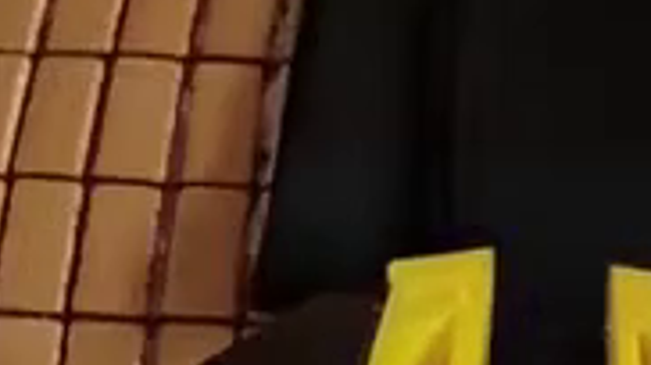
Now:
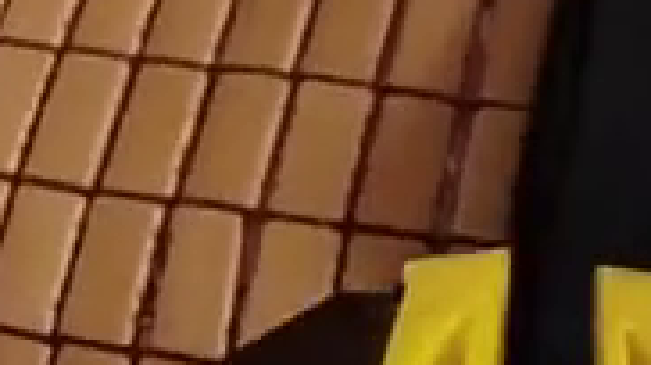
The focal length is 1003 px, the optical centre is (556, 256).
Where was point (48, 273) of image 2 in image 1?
out of view
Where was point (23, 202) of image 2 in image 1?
out of view
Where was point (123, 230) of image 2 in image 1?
out of view
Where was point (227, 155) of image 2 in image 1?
out of view
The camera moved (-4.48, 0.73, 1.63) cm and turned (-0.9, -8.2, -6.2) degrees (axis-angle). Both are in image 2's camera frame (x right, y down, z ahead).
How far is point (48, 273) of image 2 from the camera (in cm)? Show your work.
Match in image 1: out of view, so can't triangulate
Depth by eye ≈ 25.5 cm
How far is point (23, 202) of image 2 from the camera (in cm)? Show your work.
Match in image 1: out of view, so can't triangulate
Depth by eye ≈ 26.0 cm
